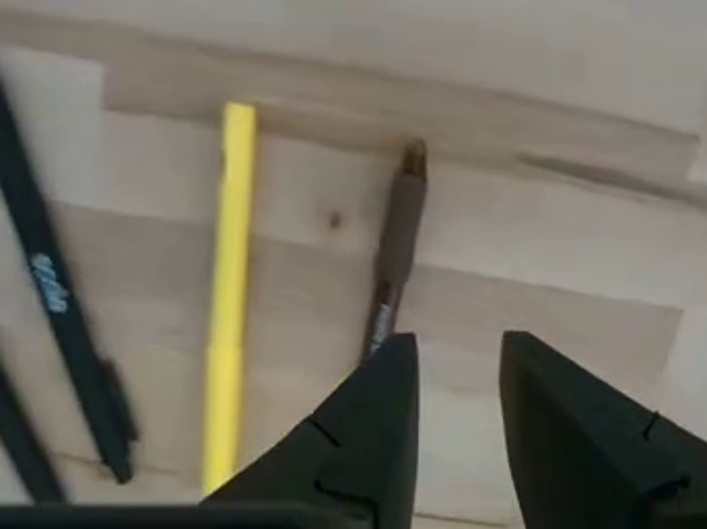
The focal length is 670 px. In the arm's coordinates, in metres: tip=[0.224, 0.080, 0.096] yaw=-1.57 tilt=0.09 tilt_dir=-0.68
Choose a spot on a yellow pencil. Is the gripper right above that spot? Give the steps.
Yellow pencil: pixel (240, 114)
Where the gripper would land: (427, 217)
Gap right in the image ≈ -0.056 m
Gap up in the image ≈ 0.033 m
Image right, in the arm's axes = (cos(yaw), sin(yaw)) = (cos(-1.57), sin(-1.57)) = (0.001, -1.000)
Image up, in the arm's axes = (-sin(yaw), cos(yaw)) = (1.000, 0.001)
Move = gap right × image right + gap up × image up = -0.056 × (0.001, -1.000) + 0.033 × (1.000, 0.001) = (0.033, 0.056) m
New position = tip + move = (0.224, 0.080) + (0.033, 0.056) = (0.257, 0.136) m
Distance to move = √(0.033² + 0.056²) = 0.065 m
Lined up (within 0.02 m)? 0.065 ≥ 0.02, so no
